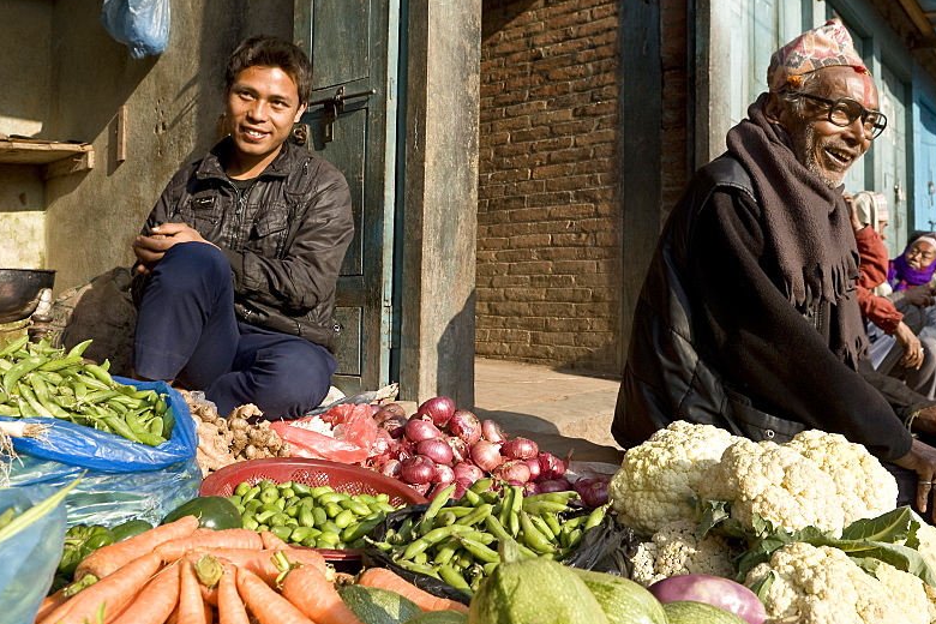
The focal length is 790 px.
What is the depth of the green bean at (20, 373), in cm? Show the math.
Endpoints: (4, 390), (44, 356)
Actual size: about 15.2 cm
Apparent size = sqrt((44 - 4)^2 + (390 - 356)^2) = 52 px
Distance = focal length * actual size / apparent size = 790 * 15.2 / 52 = 230.9 cm
